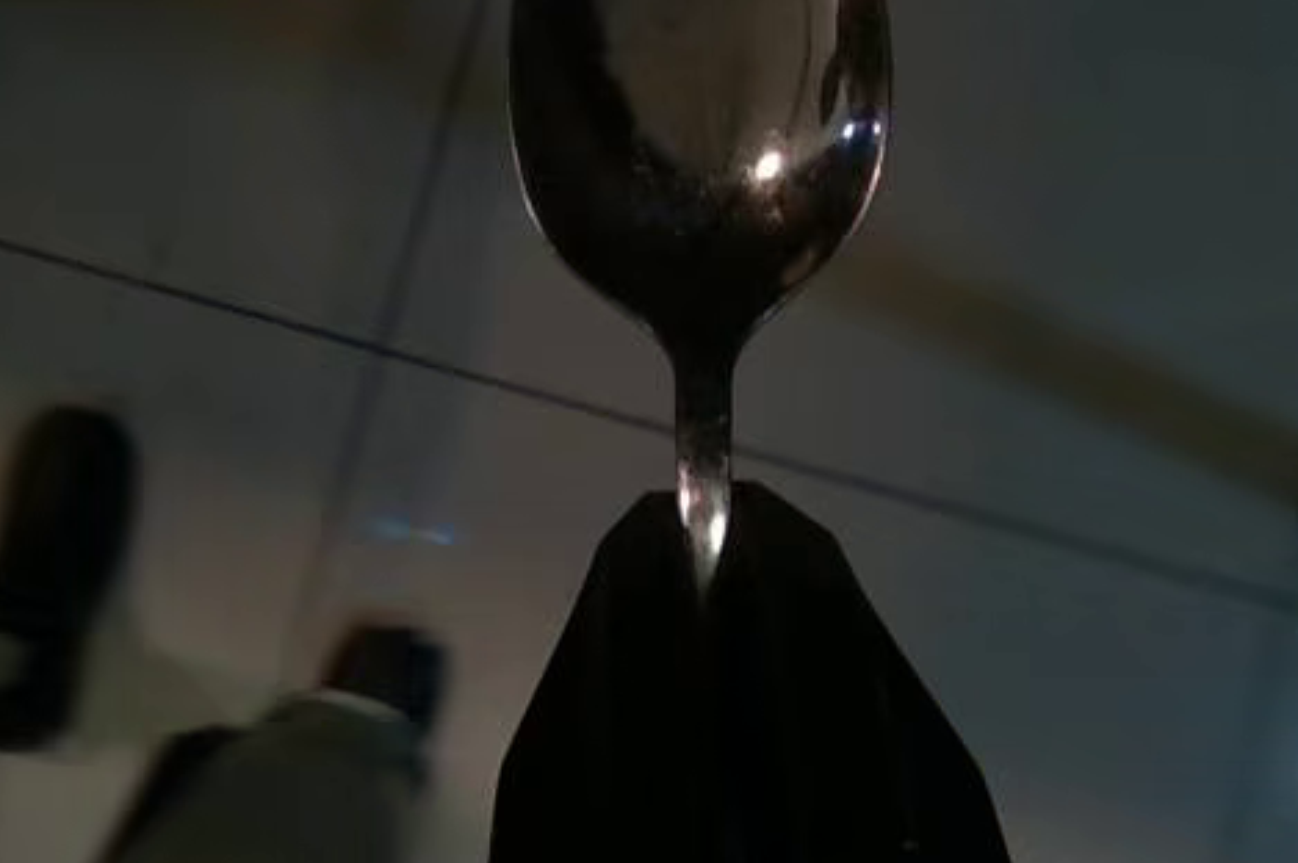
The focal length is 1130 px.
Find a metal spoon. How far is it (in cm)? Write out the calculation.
Location: (701, 53)
Opposite edges: (516, 161), (881, 161)
Apparent size = 881 − 516 = 365 px
Real size ≈ 3.7 cm
Distance = focal length × real size / apparent size = 1130 × 3.7 / 365 = 11.5 cm
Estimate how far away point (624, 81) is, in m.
0.108
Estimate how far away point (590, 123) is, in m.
0.110
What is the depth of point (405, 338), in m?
0.649
